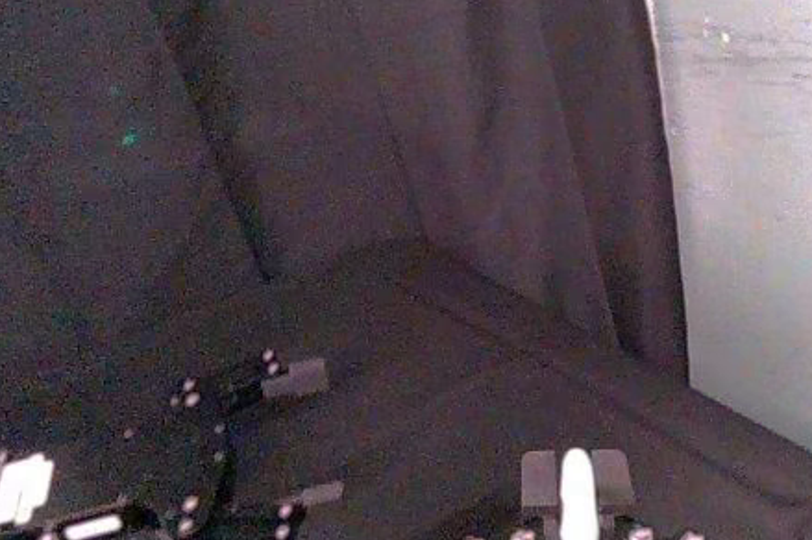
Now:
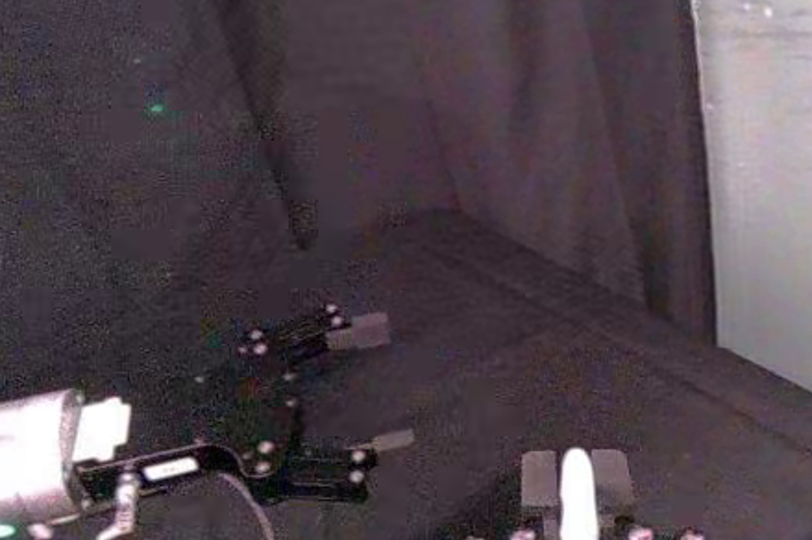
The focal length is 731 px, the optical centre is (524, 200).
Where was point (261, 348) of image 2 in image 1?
[193, 399]
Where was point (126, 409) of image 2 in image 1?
[49, 467]
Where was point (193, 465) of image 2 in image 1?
[116, 524]
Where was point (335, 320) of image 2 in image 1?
[272, 368]
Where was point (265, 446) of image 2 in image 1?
[189, 503]
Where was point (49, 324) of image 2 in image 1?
[2, 365]
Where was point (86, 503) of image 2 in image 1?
out of view
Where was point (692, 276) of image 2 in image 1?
[661, 301]
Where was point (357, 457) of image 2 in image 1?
[285, 512]
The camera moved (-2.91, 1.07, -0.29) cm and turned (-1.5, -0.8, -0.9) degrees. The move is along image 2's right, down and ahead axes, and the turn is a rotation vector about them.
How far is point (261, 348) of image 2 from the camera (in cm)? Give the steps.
Match in image 1: (193, 399)
Lens distortion: small
With the camera's turn undone = (193, 399) rotated by (1.5, 0.8, 0.9) degrees = (204, 372)
Parallax in x = 204 − 261 = -57 px
Pixels from centre = 204 − 524 = -320 px
Depth = (focal length × move right − pixels from centre × move ahead) ÷ parallax = (731 × (-2.91) − (-320) × (-0.29)) ÷ (-57) = (-2127.21 − 92.8) ÷ (-57) = -2220.01 ÷ (-57) = 38.9 cm
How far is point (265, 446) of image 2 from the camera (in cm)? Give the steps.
Match in image 1: (189, 503)
Lens distortion: small
With the camera's turn undone = (189, 503) rotated by (1.5, 0.8, 0.9) degrees = (200, 474)
Parallax in x = 200 − 265 = -65 px
Pixels from centre = 200 − 524 = -324 px
Depth = (focal length × move right − pixels from centre × move ahead) ÷ parallax = (731 × (-2.91) − (-324) × (-0.29)) ÷ (-65) = (-2127.21 − 93.96) ÷ (-65) = -2221.17 ÷ (-65) = 34.2 cm
